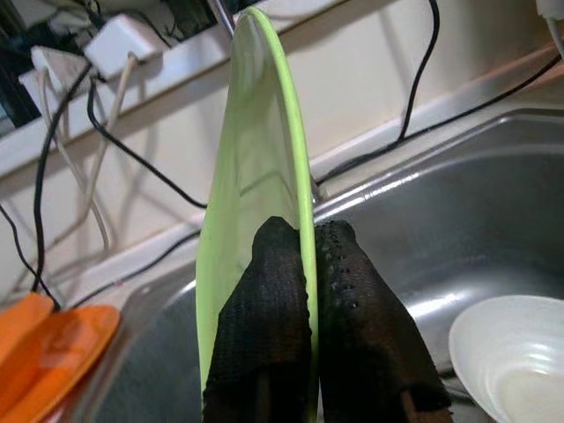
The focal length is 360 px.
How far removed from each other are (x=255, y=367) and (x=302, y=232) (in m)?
0.03

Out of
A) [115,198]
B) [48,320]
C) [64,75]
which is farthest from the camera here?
[115,198]

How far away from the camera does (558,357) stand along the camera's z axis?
12.47 inches

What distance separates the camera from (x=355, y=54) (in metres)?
0.45

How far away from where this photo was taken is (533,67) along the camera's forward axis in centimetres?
46.5

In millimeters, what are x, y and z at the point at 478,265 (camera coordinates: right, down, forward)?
(232, 68, 416)

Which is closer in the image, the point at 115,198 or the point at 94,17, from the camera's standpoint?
the point at 94,17

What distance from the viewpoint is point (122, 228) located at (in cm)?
49.8

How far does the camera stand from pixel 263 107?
14.8 cm

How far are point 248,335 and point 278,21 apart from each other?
0.42 meters

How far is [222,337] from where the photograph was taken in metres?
0.06

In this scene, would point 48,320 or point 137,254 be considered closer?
point 48,320

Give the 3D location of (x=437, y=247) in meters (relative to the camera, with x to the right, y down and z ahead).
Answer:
(0.187, 0.047, 0.424)

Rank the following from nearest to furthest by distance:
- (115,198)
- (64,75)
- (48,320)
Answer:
(48,320)
(64,75)
(115,198)

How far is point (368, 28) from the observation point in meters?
0.44

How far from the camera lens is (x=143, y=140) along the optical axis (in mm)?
458

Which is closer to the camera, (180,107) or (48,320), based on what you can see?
(48,320)

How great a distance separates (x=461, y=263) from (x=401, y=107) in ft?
0.72

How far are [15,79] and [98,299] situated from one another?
11.98 inches

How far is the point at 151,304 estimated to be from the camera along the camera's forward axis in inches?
15.93

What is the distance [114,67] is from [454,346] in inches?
17.93

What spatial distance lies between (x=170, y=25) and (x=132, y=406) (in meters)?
0.45

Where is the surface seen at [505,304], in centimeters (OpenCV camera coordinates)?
(23.3, 10.1, 36.6)
